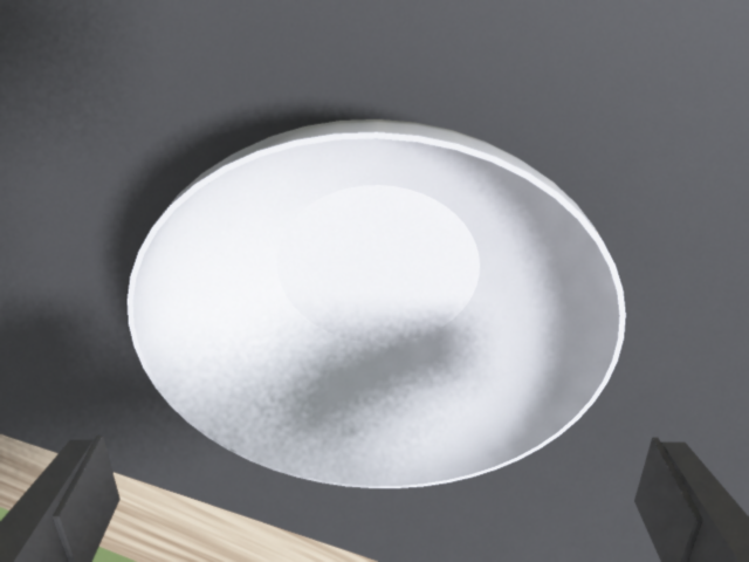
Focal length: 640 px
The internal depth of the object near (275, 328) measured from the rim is 0.031 meters.
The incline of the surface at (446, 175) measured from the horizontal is 32 deg.
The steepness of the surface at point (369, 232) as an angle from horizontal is 0 deg.
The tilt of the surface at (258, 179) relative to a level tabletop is 38 deg.
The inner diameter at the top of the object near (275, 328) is 0.113 meters.
